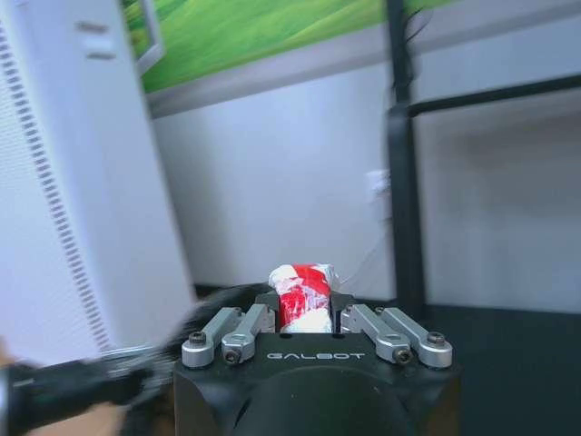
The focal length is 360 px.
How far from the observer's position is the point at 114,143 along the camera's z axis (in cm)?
69.7

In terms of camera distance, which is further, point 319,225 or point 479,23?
point 319,225

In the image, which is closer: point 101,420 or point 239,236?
point 101,420

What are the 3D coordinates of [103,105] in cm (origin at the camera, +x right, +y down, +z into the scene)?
(-35.2, -22.1, 67.7)

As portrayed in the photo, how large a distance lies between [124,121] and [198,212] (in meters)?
0.438

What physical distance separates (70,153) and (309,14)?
570 mm

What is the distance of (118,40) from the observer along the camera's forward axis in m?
0.714

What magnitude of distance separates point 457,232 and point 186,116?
782 millimetres

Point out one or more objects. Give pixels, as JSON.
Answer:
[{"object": "scrap", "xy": [301, 294]}]

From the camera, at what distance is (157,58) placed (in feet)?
3.170

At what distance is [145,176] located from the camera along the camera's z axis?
0.765 metres

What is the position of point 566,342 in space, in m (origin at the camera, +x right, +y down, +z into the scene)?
(0.494, 0.216, 0.623)

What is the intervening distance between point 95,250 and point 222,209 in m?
0.452

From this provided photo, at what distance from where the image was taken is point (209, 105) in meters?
0.983

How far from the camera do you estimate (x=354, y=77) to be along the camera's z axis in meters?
0.779

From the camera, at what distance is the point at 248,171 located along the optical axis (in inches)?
39.10

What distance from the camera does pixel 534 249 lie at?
0.722 m
